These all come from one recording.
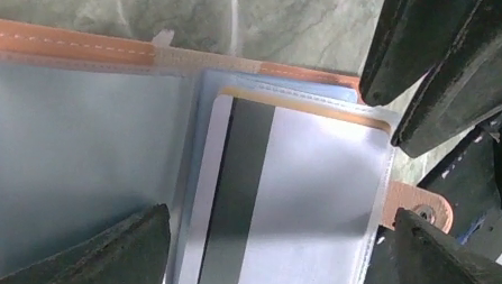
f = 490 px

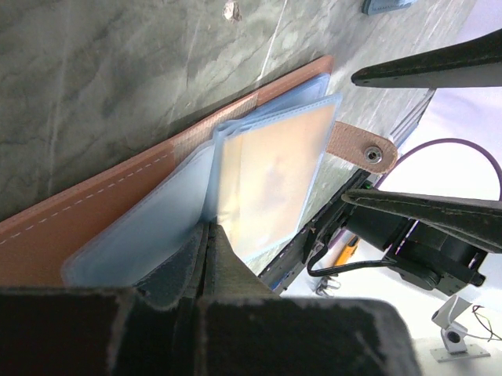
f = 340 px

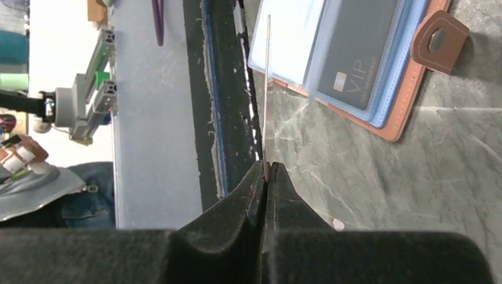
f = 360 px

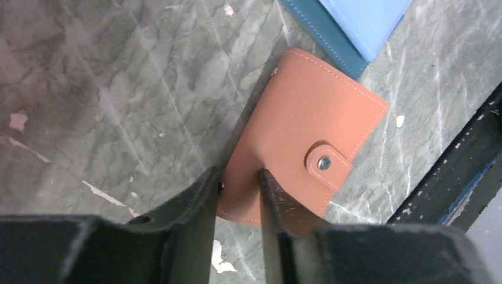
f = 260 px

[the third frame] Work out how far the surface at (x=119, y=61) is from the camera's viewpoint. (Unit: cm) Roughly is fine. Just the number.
76
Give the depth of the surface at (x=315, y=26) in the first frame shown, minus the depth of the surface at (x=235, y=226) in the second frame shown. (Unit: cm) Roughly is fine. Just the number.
3
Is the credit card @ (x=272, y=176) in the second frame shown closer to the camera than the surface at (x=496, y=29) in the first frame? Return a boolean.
false
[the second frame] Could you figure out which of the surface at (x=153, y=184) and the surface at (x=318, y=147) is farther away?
surface at (x=318, y=147)
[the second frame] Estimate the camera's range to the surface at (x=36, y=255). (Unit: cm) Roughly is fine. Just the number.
8
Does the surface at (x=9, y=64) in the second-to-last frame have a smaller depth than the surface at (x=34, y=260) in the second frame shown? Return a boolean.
false
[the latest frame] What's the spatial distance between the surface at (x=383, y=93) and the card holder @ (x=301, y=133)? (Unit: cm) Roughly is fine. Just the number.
9
